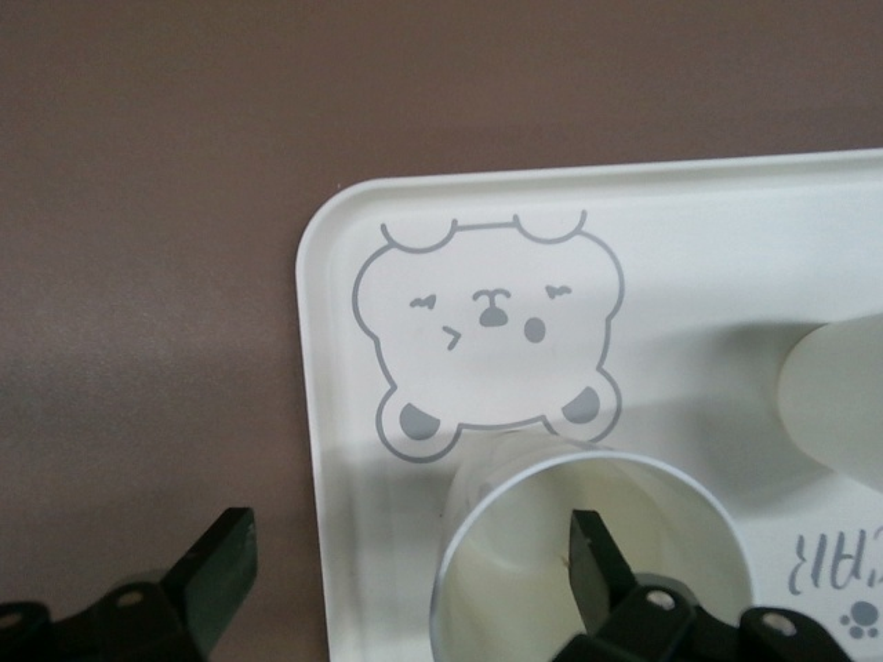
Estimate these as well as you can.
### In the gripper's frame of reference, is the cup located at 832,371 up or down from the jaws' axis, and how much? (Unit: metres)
The TCP, moving up or down in the gripper frame to center on the cup located at 832,371, needs to go 0.048 m up.

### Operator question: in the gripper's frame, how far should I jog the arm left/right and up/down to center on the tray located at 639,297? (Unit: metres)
It's 0.085 m to the right and 0.074 m up.

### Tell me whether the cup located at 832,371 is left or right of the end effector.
Right, as far as I can tell.

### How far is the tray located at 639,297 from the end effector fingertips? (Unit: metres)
About 0.122 m straight-line.

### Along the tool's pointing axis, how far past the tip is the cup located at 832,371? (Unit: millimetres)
23 mm ahead.

